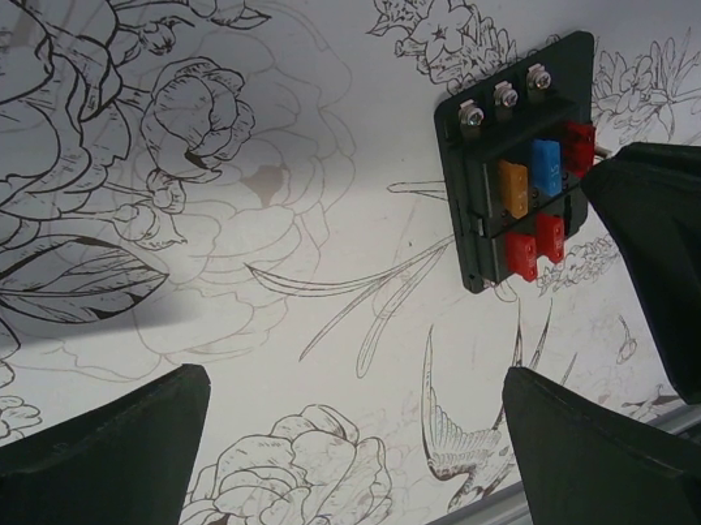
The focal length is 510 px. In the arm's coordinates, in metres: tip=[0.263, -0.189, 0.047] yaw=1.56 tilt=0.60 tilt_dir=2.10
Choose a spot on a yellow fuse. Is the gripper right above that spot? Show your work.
Yellow fuse: at (511, 175)
Where the gripper would land: (280, 306)
Offset right in the image ≈ 0.079 m
Offset up in the image ≈ 0.042 m
Image right, in the arm's axes = (cos(yaw), sin(yaw)) = (cos(1.56), sin(1.56)) = (0.011, 1.000)
Image up, in the arm's axes = (-sin(yaw), cos(yaw)) = (-1.000, 0.011)
Move = offset right * image right + offset up * image up = 0.079 * (0.011, 1.000) + 0.042 * (-1.000, 0.011) = (-0.041, 0.079) m
Goal = tip + move = (0.263, -0.189) + (-0.041, 0.079) = (0.222, -0.110) m
Length of the move = sqrt((-0.041)^2 + 0.079^2) = 0.089 m
Lined up (within 0.02 m)? 0.089 >= 0.02, so no
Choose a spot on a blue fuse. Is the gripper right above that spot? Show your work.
Blue fuse: at (546, 168)
Where the gripper would land: (280, 306)
Offset right in the image ≈ 0.092 m
Offset up in the image ≈ 0.043 m
Image right, in the arm's axes = (cos(yaw), sin(yaw)) = (cos(1.56), sin(1.56)) = (0.011, 1.000)
Image up, in the arm's axes = (-sin(yaw), cos(yaw)) = (-1.000, 0.011)
Move = offset right * image right + offset up * image up = 0.092 * (0.011, 1.000) + 0.043 * (-1.000, 0.011) = (-0.042, 0.092) m
Goal = tip + move = (0.263, -0.189) + (-0.042, 0.092) = (0.221, -0.097) m
Length of the move = sqrt((-0.042)^2 + 0.092^2) = 0.101 m
Lined up (within 0.02 m)? 0.101 >= 0.02, so no
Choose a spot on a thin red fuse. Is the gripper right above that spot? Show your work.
Thin red fuse: at (520, 246)
Where the gripper would land: (280, 306)
Offset right in the image ≈ 0.089 m
Offset up in the image ≈ 0.012 m
Image right, in the arm's axes = (cos(yaw), sin(yaw)) = (cos(1.56), sin(1.56)) = (0.011, 1.000)
Image up, in the arm's axes = (-sin(yaw), cos(yaw)) = (-1.000, 0.011)
Move = offset right * image right + offset up * image up = 0.089 * (0.011, 1.000) + 0.012 * (-1.000, 0.011) = (-0.011, 0.089) m
Goal = tip + move = (0.263, -0.189) + (-0.011, 0.089) = (0.252, -0.100) m
Length of the move = sqrt((-0.011)^2 + 0.089^2) = 0.090 m
Lined up (within 0.02 m)? 0.090 >= 0.02, so no
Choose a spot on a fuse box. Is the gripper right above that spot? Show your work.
Fuse box: at (517, 130)
Where the gripper would land: (280, 306)
Offset right in the image ≈ 0.084 m
Offset up in the image ≈ 0.055 m
Image right, in the arm's axes = (cos(yaw), sin(yaw)) = (cos(1.56), sin(1.56)) = (0.011, 1.000)
Image up, in the arm's axes = (-sin(yaw), cos(yaw)) = (-1.000, 0.011)
Move = offset right * image right + offset up * image up = 0.084 * (0.011, 1.000) + 0.055 * (-1.000, 0.011) = (-0.054, 0.085) m
Goal = tip + move = (0.263, -0.189) + (-0.054, 0.085) = (0.209, -0.104) m
Length of the move = sqrt((-0.054)^2 + 0.085^2) = 0.101 m
Lined up (within 0.02 m)? 0.101 >= 0.02, so no
